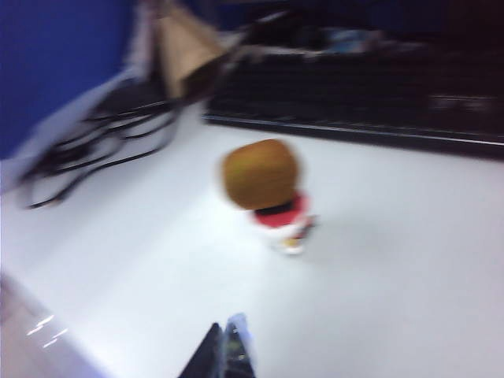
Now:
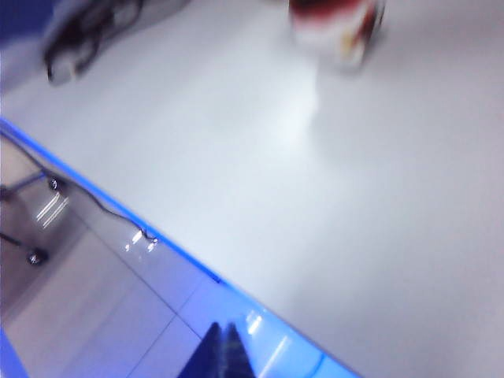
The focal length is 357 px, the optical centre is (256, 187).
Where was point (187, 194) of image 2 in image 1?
[161, 357]
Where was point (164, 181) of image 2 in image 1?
[141, 341]
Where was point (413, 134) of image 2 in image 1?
[334, 327]
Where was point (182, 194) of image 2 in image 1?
[156, 358]
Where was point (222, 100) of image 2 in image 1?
[193, 266]
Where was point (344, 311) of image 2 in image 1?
out of view
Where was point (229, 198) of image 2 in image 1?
hidden
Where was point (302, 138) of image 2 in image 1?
[256, 316]
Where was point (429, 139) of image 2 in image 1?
[344, 333]
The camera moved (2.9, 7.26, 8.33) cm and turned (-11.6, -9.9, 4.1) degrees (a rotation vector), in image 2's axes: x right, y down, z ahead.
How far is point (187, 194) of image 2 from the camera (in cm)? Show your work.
Match in image 1: (161, 357)
Lens distortion: small
Without the rotation = (161, 357) rotated by (11.6, 9.9, -4.1) degrees = (238, 275)
Disparity in y = 275 − 194 = 81 px
Pixels from centre = 275 − 187 = 88 px
Depth = (focal length × move down − pixels from centre × move ahead) ÷ disparity = (357 × 7.26 − 88 × 8.33) ÷ 81 = (2591.82 − 733.04) ÷ 81 = 1858.78 ÷ 81 = 22.9 cm
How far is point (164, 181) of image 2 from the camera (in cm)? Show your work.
Match in image 1: (141, 341)
Lens distortion: small
Without the rotation = (141, 341) rotated by (11.6, 9.9, -4.1) degrees = (219, 262)
Disparity in y = 262 − 181 = 81 px
Pixels from centre = 262 − 187 = 75 px
Depth = (focal length × move down − pixels from centre × move ahead) ÷ disparity = (357 × 7.26 − 75 × 8.33) ÷ 81 = (2591.82 − 624.75) ÷ 81 = 1967.07 ÷ 81 = 24.3 cm
